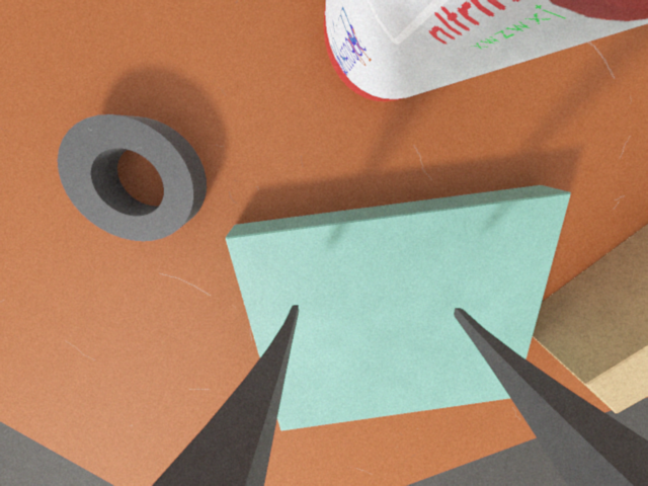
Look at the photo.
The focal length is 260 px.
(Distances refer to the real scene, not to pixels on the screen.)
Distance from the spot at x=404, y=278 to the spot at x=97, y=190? Approximately 16 cm.
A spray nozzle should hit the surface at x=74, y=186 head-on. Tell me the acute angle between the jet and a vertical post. Approximately 0 degrees.
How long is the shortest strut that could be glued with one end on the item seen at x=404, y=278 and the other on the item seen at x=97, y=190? Approximately 2 cm.
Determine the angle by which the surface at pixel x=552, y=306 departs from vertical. Approximately 0 degrees.
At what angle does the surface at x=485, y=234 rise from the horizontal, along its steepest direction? Approximately 0 degrees.
